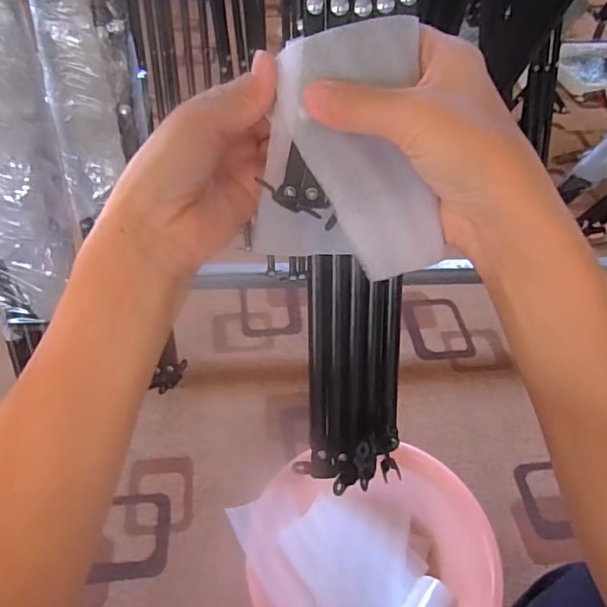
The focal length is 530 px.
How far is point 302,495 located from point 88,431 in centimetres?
67.8

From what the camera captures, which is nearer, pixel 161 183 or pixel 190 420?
pixel 161 183

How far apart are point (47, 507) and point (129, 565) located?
2.443 ft

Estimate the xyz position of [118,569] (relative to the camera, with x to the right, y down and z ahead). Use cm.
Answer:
(-30.4, 43.8, 86.5)

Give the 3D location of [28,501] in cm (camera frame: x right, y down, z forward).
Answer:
(-12.0, 8.6, 22.9)

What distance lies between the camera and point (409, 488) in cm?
87.6

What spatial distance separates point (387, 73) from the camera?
0.236 metres

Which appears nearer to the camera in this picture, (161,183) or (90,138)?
(161,183)

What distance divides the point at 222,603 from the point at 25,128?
0.808m

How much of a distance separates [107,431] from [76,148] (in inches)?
6.85

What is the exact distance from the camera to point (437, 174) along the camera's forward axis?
212mm

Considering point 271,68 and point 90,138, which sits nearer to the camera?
point 271,68

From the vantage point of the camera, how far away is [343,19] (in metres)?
0.236

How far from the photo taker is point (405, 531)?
0.865 metres

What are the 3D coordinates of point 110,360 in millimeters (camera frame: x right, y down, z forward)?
(-85, 25, 232)

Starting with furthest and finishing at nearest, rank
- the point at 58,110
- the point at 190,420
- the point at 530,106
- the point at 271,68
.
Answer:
the point at 190,420 → the point at 530,106 → the point at 58,110 → the point at 271,68

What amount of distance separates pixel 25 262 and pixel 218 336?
0.879 m

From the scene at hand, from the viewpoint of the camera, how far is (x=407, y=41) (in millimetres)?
236

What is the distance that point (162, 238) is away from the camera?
0.778 feet

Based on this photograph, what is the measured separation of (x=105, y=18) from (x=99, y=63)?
2.5 cm

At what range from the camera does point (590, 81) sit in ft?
6.974

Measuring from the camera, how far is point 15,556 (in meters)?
0.230

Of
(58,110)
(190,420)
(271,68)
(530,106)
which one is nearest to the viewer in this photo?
(271,68)
